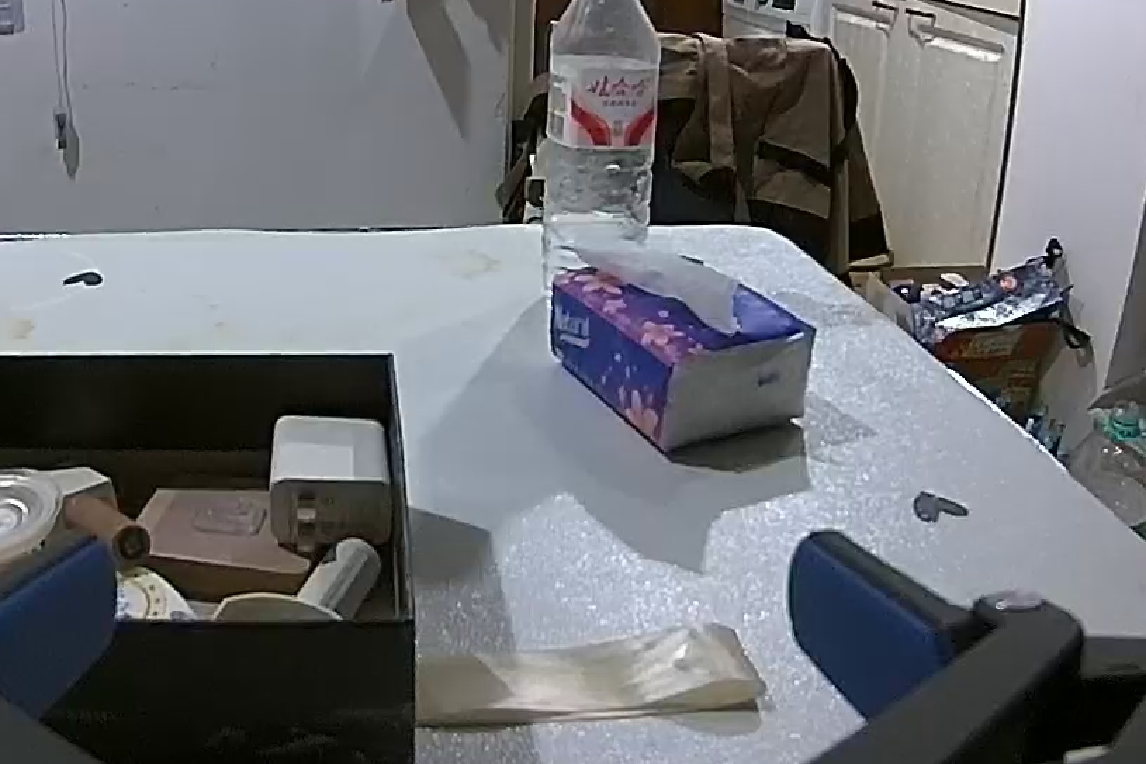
For the white charger, the width is 0.044m.
Of the black box located at [279, 711] and the tissue box located at [685, 382], the one farther from the camera is the tissue box.
